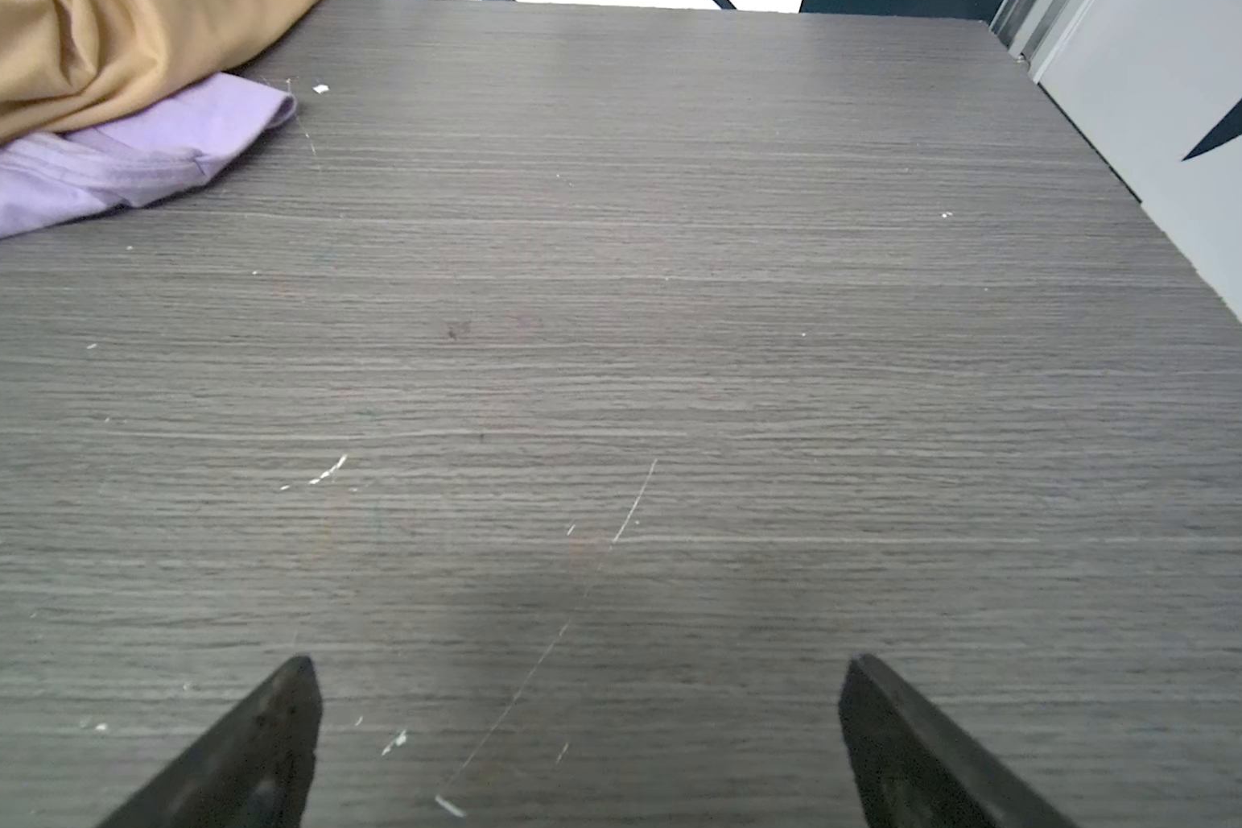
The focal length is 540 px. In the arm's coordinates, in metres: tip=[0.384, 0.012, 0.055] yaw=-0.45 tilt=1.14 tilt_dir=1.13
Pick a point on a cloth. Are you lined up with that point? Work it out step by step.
Cloth: pixel (76, 14)
Where the gripper would land if it went straight down: (583, 720)
Gap right in the picture ≈ -0.216 m
Gap up in the picture ≈ 0.238 m
Picture right, in the arm's axes = (cos(yaw), sin(yaw)) = (cos(-0.45), sin(-0.45)) = (0.900, -0.435)
Picture up, in the arm's axes = (-sin(yaw), cos(yaw)) = (0.435, 0.900)
Move = gap right × picture right + gap up × picture up = -0.216 × (0.900, -0.435) + 0.238 × (0.435, 0.900) = (-0.091, 0.308) m
Goal = tip + move = (0.384, 0.012) + (-0.091, 0.308) = (0.293, 0.320) m
Length of the move = √((-0.091)² + 0.308²) = 0.321 m
Lined up (within 0.02 m)? 0.321 ≥ 0.02, so no
